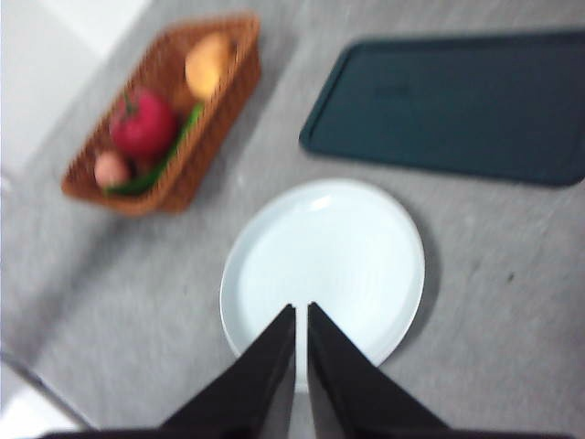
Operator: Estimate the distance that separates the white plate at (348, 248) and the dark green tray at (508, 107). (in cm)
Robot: 18.5 cm
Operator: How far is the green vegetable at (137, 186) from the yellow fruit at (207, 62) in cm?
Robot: 17.5 cm
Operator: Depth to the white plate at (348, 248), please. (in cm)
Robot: 36.5 cm
